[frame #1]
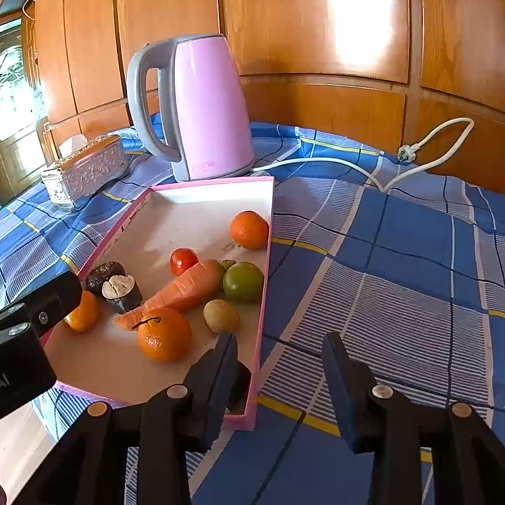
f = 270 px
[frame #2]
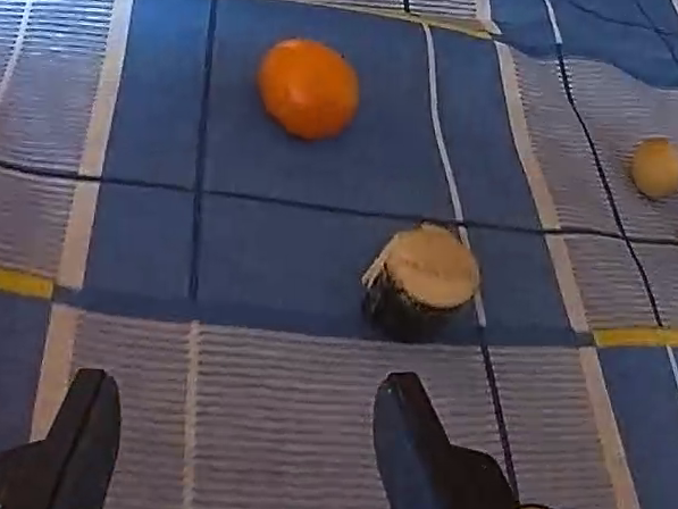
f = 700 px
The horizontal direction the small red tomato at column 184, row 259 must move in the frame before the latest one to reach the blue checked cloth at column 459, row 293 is right.
